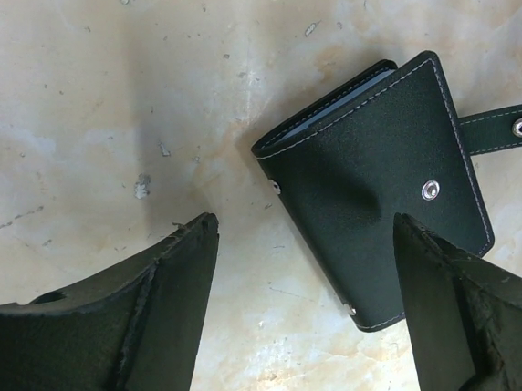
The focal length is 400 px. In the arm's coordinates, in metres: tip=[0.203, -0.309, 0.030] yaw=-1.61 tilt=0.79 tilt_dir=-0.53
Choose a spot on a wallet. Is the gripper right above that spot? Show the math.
Wallet: pixel (363, 160)
Spot straight below the gripper: (299, 220)
Offset right in the picture: about 0.022 m
Offset up in the picture: about 0.024 m
Picture right, in the arm's axes = (cos(yaw), sin(yaw)) = (cos(-1.61), sin(-1.61)) = (-0.039, -0.999)
Picture up, in the arm's axes = (-sin(yaw), cos(yaw)) = (0.999, -0.039)
Move = offset right * picture right + offset up * picture up = 0.022 * (-0.039, -0.999) + 0.024 * (0.999, -0.039) = (0.023, -0.023) m
New position = tip + move = (0.203, -0.309) + (0.023, -0.023) = (0.226, -0.332) m
Length of the move = sqrt(0.023^2 + (-0.023)^2) = 0.033 m
Lined up (within 0.02 m)? 0.033 >= 0.02, so no
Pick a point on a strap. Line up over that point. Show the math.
Strap: pixel (489, 131)
Spot straight below the gripper: (299, 220)
Offset right in the picture: about 0.095 m
Offset up in the picture: about 0.032 m
Picture right, in the arm's axes = (cos(yaw), sin(yaw)) = (cos(-1.61), sin(-1.61)) = (-0.039, -0.999)
Picture up, in the arm's axes = (-sin(yaw), cos(yaw)) = (0.999, -0.039)
Move = offset right * picture right + offset up * picture up = 0.095 * (-0.039, -0.999) + 0.032 * (0.999, -0.039) = (0.028, -0.096) m
New position = tip + move = (0.203, -0.309) + (0.028, -0.096) = (0.231, -0.405) m
Length of the move = sqrt(0.028^2 + (-0.096)^2) = 0.100 m
Lined up to begin with (within 0.02 m)? 0.100 >= 0.02, so no
